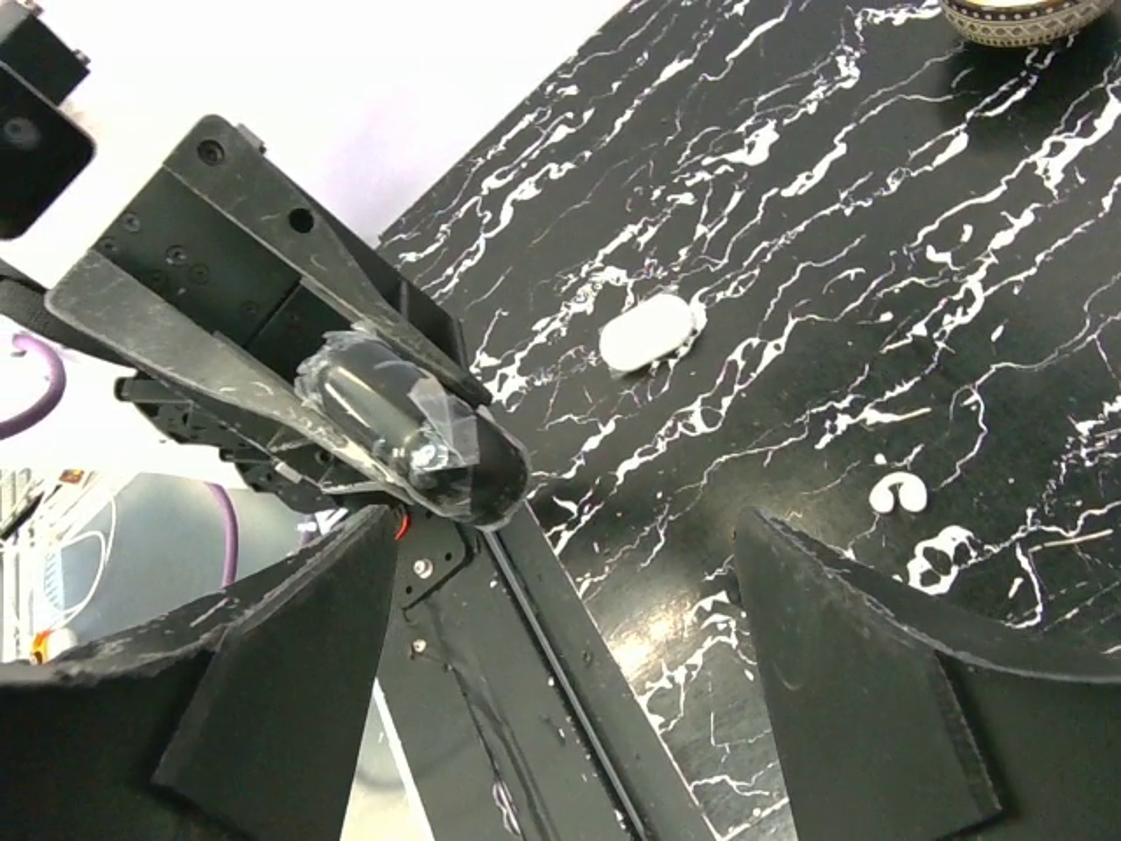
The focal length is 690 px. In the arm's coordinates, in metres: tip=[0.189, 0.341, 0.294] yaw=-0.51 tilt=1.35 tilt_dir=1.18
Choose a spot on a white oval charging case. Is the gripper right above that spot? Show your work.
White oval charging case: at (648, 333)
Spot straight below the gripper: (808, 661)
Error right in the image ≈ -0.068 m
Error up in the image ≈ 0.215 m
Image right, in the arm's axes = (cos(yaw), sin(yaw)) = (cos(-0.51), sin(-0.51)) = (0.873, -0.488)
Image up, in the arm's axes = (-sin(yaw), cos(yaw)) = (0.488, 0.873)
Move = error right × image right + error up × image up = -0.068 × (0.873, -0.488) + 0.215 × (0.488, 0.873) = (0.046, 0.221) m
New position = tip + move = (0.189, 0.341) + (0.046, 0.221) = (0.235, 0.562) m
Length of the move = √(0.046² + 0.221²) = 0.226 m
Lined up (within 0.02 m)? 0.226 ≥ 0.02, so no
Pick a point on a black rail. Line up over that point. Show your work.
Black rail: at (578, 701)
Spot straight below the gripper: (808, 661)
Error right in the image ≈ -0.141 m
Error up in the image ≈ -0.014 m
Image right, in the arm's axes = (cos(yaw), sin(yaw)) = (cos(-0.51), sin(-0.51)) = (0.873, -0.488)
Image up, in the arm's axes = (-sin(yaw), cos(yaw)) = (0.488, 0.873)
Move = error right × image right + error up × image up = -0.141 × (0.873, -0.488) + (-0.014) × (0.488, 0.873) = (-0.130, 0.057) m
New position = tip + move = (0.189, 0.341) + (-0.130, 0.057) = (0.059, 0.398) m
Length of the move = √((-0.130)² + 0.057²) = 0.142 m
Lined up already (within 0.02 m)? 0.142 ≥ 0.02, so no
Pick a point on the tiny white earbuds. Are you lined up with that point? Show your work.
Tiny white earbuds: at (911, 498)
Spot straight below the gripper: (808, 661)
Error right in the image ≈ 0.068 m
Error up in the image ≈ 0.078 m
Image right, in the arm's axes = (cos(yaw), sin(yaw)) = (cos(-0.51), sin(-0.51)) = (0.873, -0.488)
Image up, in the arm's axes = (-sin(yaw), cos(yaw)) = (0.488, 0.873)
Move = error right × image right + error up × image up = 0.068 × (0.873, -0.488) + 0.078 × (0.488, 0.873) = (0.097, 0.035) m
New position = tip + move = (0.189, 0.341) + (0.097, 0.035) = (0.286, 0.376) m
Length of the move = √(0.097² + 0.035²) = 0.103 m
Lined up (within 0.02 m)? 0.103 ≥ 0.02, so no
